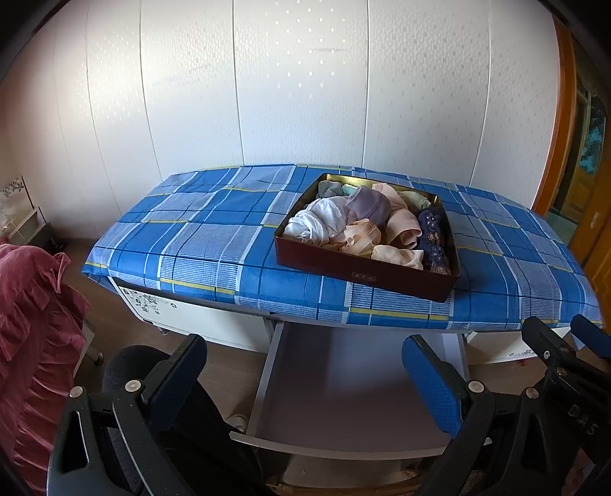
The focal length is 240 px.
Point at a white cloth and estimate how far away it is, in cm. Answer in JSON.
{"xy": [316, 223], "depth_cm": 35.8}
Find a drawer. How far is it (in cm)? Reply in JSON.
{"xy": [354, 381], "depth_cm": 46.8}
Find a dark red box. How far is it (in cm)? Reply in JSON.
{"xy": [366, 276], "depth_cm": 32.8}
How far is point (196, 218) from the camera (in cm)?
49.4
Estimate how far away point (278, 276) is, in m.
0.370
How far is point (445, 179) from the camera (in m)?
0.636
